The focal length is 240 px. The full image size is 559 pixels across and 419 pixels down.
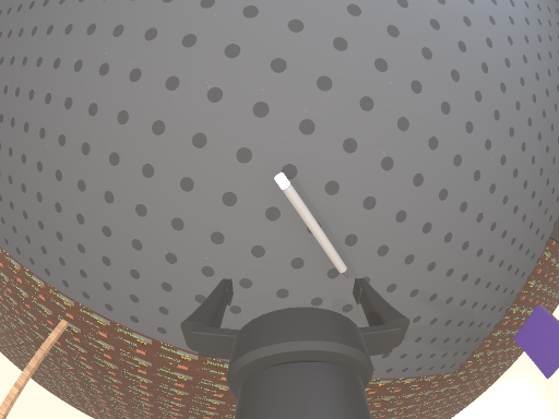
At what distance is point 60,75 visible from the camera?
16.2cm

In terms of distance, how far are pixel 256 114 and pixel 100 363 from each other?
2.221 m

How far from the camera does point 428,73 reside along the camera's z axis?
18.5 centimetres

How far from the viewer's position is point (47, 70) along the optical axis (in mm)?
156

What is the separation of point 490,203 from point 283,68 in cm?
30.7

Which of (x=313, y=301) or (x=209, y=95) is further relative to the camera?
(x=313, y=301)

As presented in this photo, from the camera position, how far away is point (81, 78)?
168 millimetres

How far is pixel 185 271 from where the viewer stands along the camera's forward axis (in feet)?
0.805

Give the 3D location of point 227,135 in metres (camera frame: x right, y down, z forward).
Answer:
(-0.046, -0.065, 0.202)

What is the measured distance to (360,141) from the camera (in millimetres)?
208

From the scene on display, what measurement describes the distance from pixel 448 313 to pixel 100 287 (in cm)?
52.1

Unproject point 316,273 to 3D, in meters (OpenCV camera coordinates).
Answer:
(0.040, 0.069, 0.252)

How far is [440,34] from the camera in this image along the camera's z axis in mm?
168

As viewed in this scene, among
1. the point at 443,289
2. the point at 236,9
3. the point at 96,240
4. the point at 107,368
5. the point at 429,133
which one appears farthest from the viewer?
the point at 107,368

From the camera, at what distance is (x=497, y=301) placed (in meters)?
0.309

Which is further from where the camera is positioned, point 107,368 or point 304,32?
point 107,368

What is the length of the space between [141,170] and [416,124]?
0.903 feet

